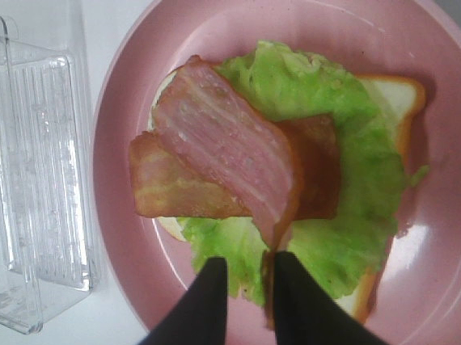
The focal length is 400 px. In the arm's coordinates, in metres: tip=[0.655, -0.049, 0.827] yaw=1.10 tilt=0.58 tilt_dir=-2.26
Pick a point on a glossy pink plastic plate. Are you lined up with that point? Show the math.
Glossy pink plastic plate: at (437, 310)
Where the gripper would land: (314, 227)
Gap right in the picture: about 0.048 m
Gap up in the picture: about -0.031 m
Picture right, in the arm's axes = (cos(yaw), sin(yaw)) = (cos(1.10), sin(1.10)) = (0.454, 0.891)
Picture up, in the arm's axes = (-sin(yaw), cos(yaw)) = (-0.891, 0.454)
Move = gap right * picture right + gap up * picture up = 0.048 * (0.454, 0.891) + (-0.031) * (-0.891, 0.454) = (0.049, 0.029) m
Goal = tip + move = (0.655, -0.049) + (0.049, 0.029) = (0.704, -0.020) m
Length of the move = sqrt(0.049^2 + 0.029^2) = 0.057 m
Lined up (within 0.02 m)? 0.057 >= 0.02, so no
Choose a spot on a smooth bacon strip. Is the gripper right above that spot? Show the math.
Smooth bacon strip: at (207, 125)
Where the gripper would land: (314, 227)
Gap right in the picture: about -0.051 m
Gap up in the picture: about 0.039 m
Picture right, in the arm's axes = (cos(yaw), sin(yaw)) = (cos(1.10), sin(1.10)) = (0.454, 0.891)
Picture up, in the arm's axes = (-sin(yaw), cos(yaw)) = (-0.891, 0.454)
Move = gap right * picture right + gap up * picture up = -0.051 * (0.454, 0.891) + 0.039 * (-0.891, 0.454) = (-0.058, -0.028) m
Goal = tip + move = (0.655, -0.049) + (-0.058, -0.028) = (0.597, -0.077) m
Length of the move = sqrt((-0.058)^2 + (-0.028)^2) = 0.064 m
Lined up (within 0.02 m)? 0.064 >= 0.02, so no
